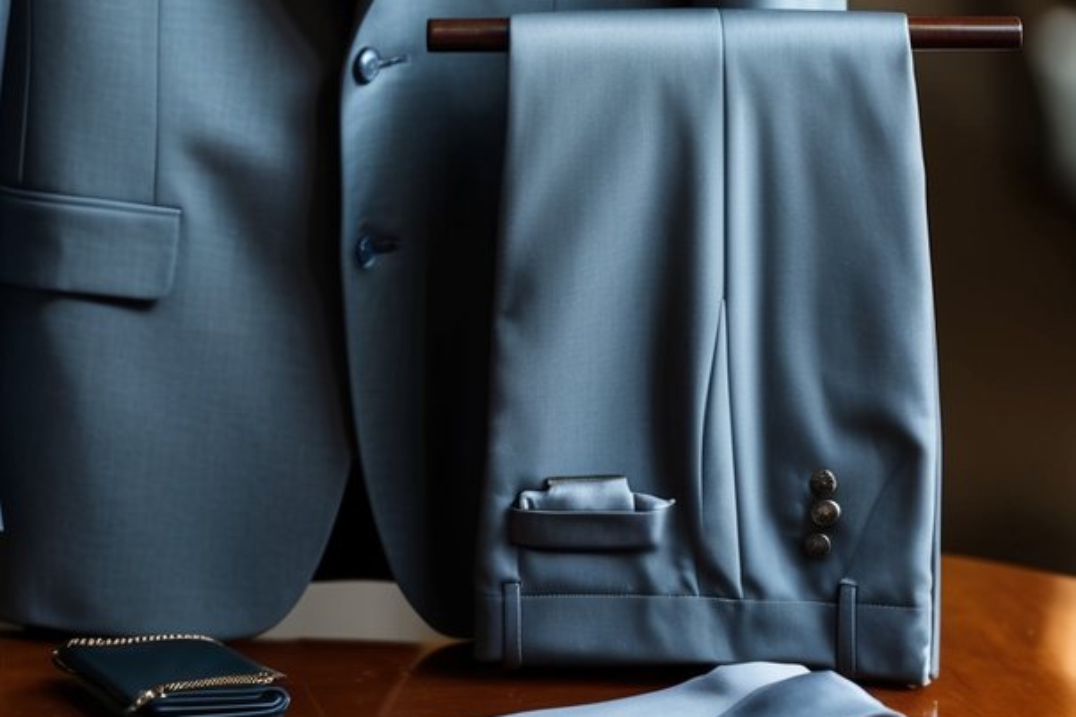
point-to-point distance point 783,596–the black leather wallet near 173,680: 1.0 feet.
the black leather wallet near 173,680 z-depth: 5.4 feet.
depth of point 890,468: 5.6 feet.
point 783,596 depth value: 5.6 feet.
camera range to point 166,216: 5.9 feet.
depth to point 29,310: 5.9 feet.
distance from point 166,216 to point 890,468: 1.3 feet.
